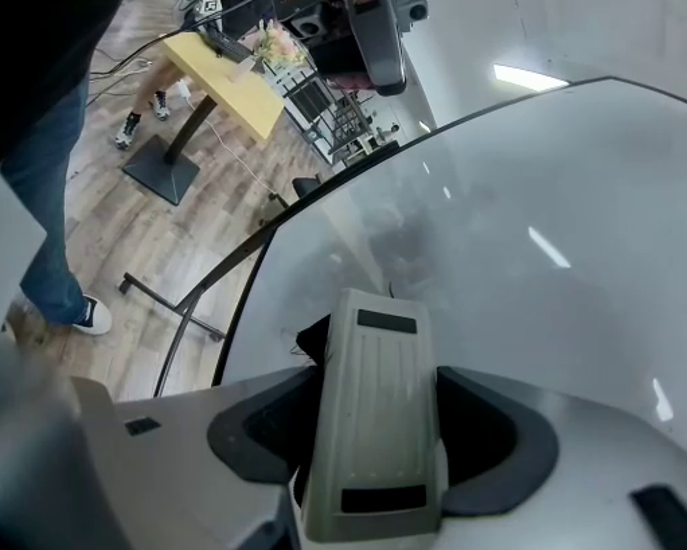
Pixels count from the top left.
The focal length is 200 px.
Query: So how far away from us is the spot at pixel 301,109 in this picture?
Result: 3.30 metres
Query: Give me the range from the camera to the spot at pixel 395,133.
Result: 4.27 metres
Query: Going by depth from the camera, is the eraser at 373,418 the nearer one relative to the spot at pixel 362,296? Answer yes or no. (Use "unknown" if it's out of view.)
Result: yes
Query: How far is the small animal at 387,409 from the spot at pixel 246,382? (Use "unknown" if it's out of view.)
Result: unknown
